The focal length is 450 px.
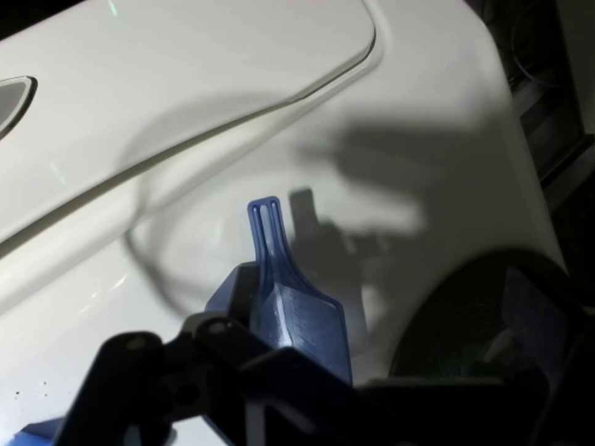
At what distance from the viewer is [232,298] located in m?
0.134

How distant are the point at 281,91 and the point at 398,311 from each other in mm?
188

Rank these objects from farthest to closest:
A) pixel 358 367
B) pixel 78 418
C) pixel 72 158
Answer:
1. pixel 358 367
2. pixel 72 158
3. pixel 78 418

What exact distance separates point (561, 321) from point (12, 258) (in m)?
0.268

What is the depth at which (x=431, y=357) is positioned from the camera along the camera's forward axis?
0.362 m

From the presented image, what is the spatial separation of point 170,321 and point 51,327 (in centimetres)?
6.4

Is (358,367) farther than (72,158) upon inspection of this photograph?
Yes

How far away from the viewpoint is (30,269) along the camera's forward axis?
0.256m

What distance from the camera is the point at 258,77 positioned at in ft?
0.967

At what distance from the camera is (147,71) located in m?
0.283

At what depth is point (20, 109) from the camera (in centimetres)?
27.3

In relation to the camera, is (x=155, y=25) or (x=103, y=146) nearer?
(x=103, y=146)

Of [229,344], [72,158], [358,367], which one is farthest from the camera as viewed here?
[358,367]

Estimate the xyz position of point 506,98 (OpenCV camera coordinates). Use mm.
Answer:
(168, -100, 367)

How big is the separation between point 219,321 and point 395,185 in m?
0.244

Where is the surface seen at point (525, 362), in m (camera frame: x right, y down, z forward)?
(0.184, 0.113, 0.366)

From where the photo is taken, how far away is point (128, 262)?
0.860 feet

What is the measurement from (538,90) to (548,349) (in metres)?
1.536

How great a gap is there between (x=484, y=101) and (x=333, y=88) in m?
0.131

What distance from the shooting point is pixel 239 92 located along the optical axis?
0.289 metres

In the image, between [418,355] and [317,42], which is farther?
[418,355]

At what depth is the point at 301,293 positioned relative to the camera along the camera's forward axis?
20.6 centimetres

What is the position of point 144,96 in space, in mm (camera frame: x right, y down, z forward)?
(-93, -77, 278)
